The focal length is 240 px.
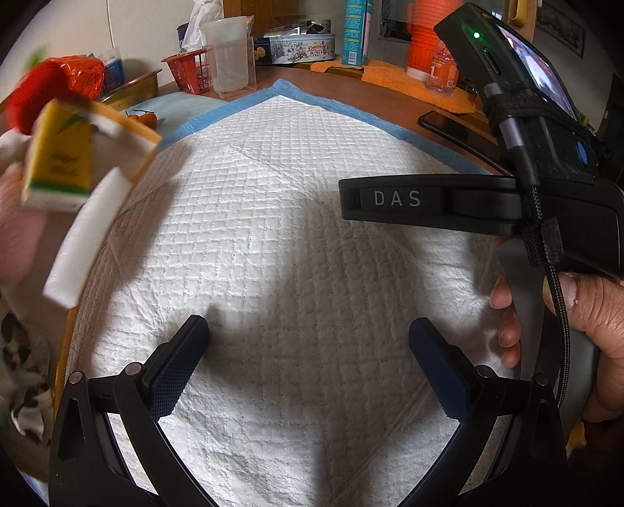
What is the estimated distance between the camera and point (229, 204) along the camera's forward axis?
0.537 ft

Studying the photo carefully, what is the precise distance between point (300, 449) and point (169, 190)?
0.207 meters

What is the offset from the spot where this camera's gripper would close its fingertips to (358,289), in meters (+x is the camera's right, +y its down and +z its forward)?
(0.026, -0.016, -0.005)

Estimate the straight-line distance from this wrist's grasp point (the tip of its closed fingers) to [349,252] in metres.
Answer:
0.044

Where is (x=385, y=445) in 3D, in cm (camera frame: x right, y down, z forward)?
(3.4, 8.6, 7.9)

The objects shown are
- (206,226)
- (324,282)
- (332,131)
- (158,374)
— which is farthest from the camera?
(332,131)

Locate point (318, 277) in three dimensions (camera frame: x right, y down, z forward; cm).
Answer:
(0.5, 1.2, 13.0)

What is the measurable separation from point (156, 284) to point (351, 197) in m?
0.122

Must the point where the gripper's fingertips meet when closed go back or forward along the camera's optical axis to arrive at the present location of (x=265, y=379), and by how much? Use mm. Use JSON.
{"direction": "back", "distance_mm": 32}

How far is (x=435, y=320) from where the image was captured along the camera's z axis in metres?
0.114

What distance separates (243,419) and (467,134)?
1.242 feet

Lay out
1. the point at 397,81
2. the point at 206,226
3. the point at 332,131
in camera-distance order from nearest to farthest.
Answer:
the point at 206,226 < the point at 332,131 < the point at 397,81

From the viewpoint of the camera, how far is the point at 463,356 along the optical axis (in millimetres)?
71

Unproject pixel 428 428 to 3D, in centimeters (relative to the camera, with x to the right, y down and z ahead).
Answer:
(5.7, 8.2, 8.1)

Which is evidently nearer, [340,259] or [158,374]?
[158,374]

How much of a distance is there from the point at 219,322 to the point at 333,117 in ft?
0.833

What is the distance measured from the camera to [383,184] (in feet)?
0.294

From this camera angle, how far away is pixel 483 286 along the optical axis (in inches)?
4.95

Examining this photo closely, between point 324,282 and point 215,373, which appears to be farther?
point 324,282

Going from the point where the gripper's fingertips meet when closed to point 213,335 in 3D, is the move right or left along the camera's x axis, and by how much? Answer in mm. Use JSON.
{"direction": "left", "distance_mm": 48}

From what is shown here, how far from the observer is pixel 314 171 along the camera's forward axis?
18.5 cm

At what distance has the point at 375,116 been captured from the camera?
0.252 m

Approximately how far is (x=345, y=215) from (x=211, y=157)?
16.4 cm

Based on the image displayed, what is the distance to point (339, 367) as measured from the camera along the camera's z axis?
10.3 cm

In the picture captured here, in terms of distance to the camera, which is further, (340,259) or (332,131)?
(332,131)

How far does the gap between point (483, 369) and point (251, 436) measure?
9.8 centimetres

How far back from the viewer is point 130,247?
0.464 ft
